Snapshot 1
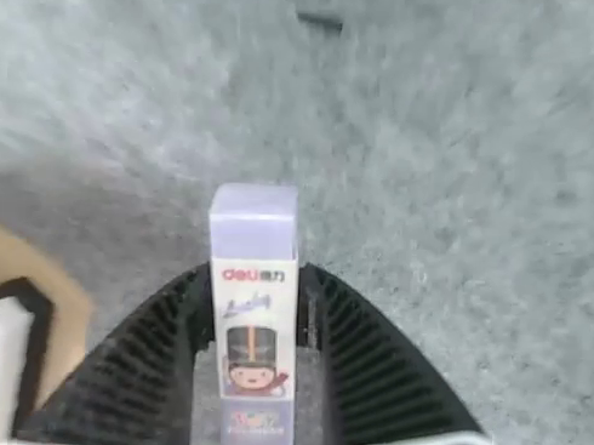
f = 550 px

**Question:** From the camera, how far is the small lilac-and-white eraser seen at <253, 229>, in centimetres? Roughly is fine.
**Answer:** 12 centimetres

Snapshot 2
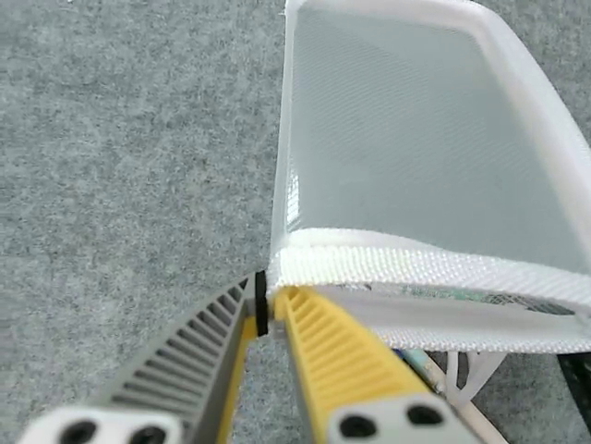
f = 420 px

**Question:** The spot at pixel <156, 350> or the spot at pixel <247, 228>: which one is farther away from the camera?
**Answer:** the spot at pixel <247, 228>

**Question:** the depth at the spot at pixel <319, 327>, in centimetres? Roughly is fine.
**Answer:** 9 centimetres

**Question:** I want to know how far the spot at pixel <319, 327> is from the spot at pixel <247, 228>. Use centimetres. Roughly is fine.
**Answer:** 16 centimetres

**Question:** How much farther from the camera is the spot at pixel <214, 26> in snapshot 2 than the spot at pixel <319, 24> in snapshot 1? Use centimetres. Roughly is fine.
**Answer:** 10 centimetres

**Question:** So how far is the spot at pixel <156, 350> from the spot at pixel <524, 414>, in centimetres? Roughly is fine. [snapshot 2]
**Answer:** 26 centimetres

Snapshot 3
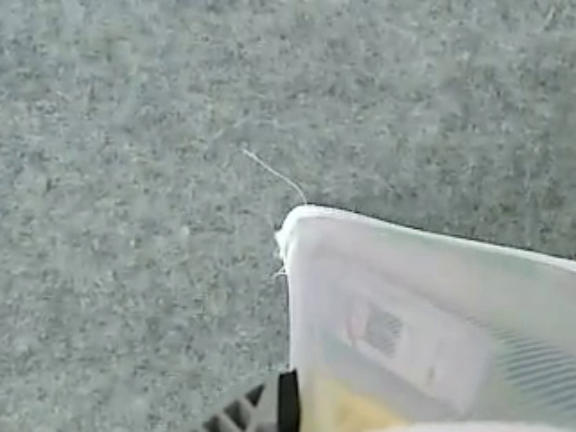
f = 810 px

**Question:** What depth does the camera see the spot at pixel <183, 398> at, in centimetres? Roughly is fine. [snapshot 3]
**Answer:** 27 centimetres

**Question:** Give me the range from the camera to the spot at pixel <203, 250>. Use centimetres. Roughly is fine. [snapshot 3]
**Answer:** 28 centimetres

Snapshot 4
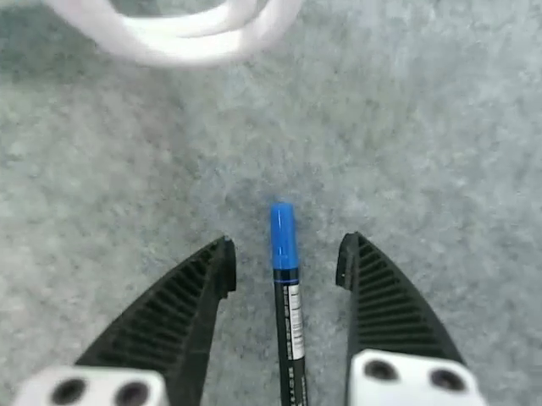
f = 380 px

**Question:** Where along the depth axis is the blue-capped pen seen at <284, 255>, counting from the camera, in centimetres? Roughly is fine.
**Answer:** 15 centimetres

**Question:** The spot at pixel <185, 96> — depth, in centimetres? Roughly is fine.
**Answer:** 16 centimetres

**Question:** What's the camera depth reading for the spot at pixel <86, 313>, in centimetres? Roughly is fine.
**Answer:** 16 centimetres

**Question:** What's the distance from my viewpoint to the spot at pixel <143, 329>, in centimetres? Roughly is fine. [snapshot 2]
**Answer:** 23 centimetres

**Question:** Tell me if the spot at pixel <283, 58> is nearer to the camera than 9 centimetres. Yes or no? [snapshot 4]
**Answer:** no

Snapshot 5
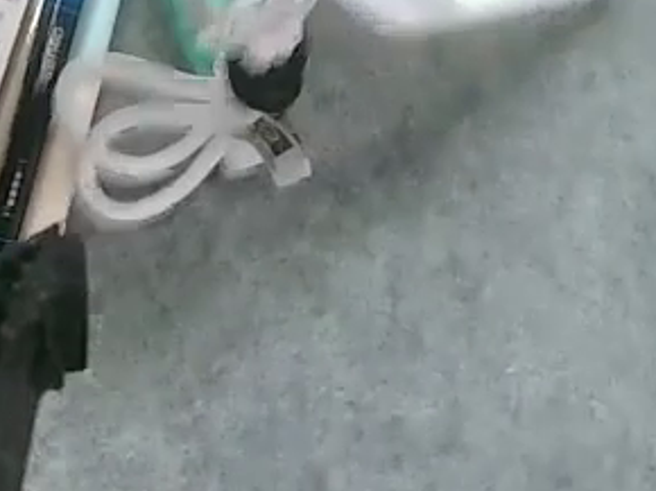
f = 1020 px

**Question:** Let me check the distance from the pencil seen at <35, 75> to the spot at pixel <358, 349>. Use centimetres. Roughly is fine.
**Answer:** 13 centimetres

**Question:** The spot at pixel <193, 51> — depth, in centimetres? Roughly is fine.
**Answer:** 29 centimetres

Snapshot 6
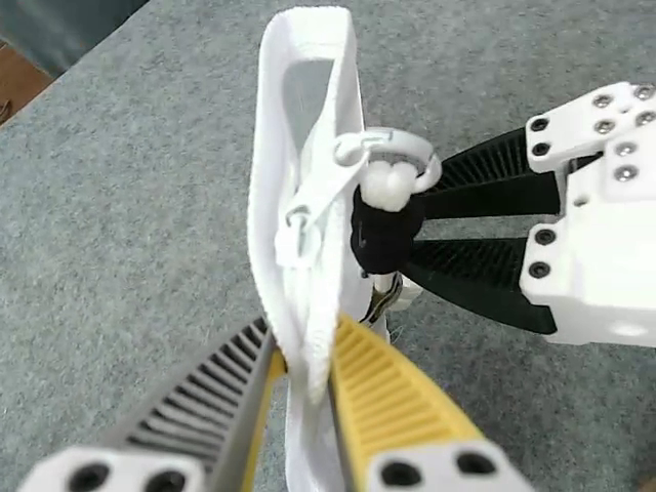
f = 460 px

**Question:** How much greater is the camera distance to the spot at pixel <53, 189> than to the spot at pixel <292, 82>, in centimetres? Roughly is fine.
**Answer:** 27 centimetres

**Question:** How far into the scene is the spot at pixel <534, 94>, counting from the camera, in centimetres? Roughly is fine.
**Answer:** 35 centimetres

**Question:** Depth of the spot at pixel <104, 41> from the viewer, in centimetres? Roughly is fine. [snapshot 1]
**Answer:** 15 centimetres

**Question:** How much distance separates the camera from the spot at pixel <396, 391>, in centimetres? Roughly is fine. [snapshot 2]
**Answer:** 7 centimetres

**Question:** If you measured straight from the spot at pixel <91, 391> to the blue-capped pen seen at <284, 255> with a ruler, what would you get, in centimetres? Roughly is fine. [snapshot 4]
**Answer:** 9 centimetres

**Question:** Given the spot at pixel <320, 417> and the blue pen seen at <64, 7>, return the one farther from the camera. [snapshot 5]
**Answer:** the spot at pixel <320, 417>

